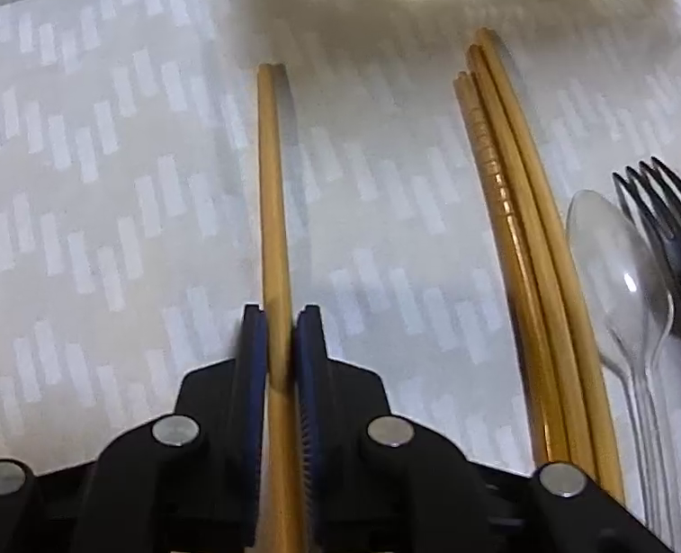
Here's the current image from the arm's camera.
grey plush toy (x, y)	not found
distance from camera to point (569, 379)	13.3 cm
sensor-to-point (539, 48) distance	15.4 cm
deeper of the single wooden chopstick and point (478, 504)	the single wooden chopstick
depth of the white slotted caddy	not in frame
